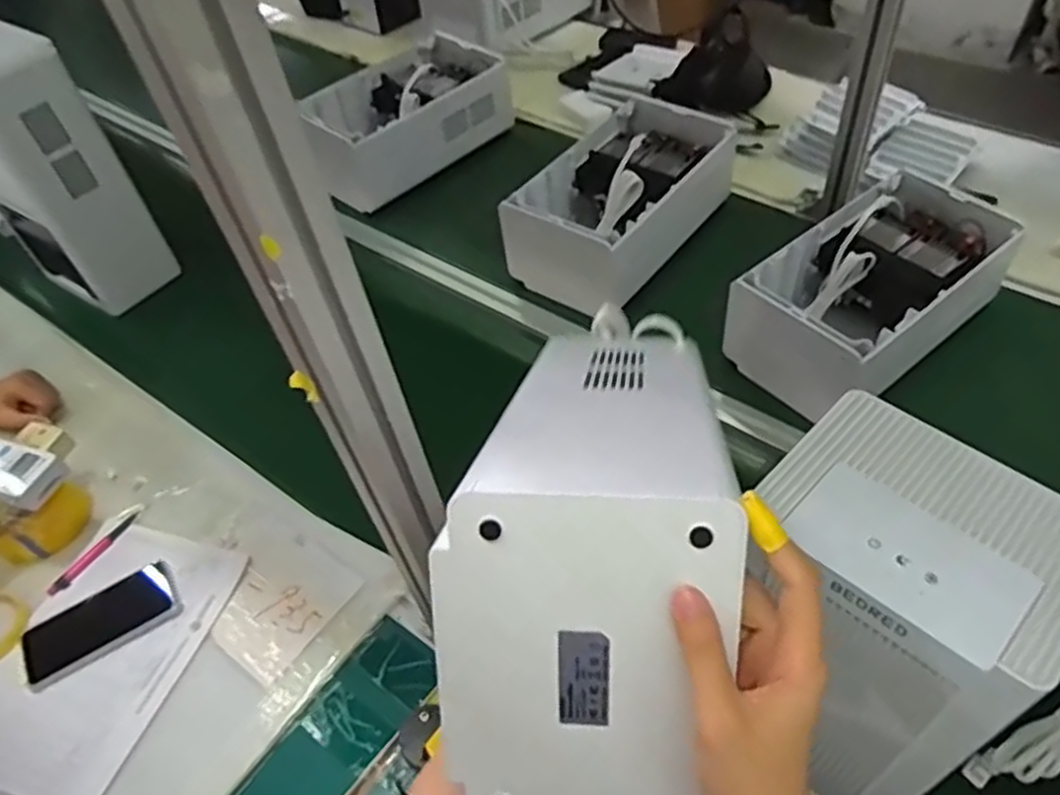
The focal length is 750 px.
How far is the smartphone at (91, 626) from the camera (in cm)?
82.3
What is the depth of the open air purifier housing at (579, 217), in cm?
114.2
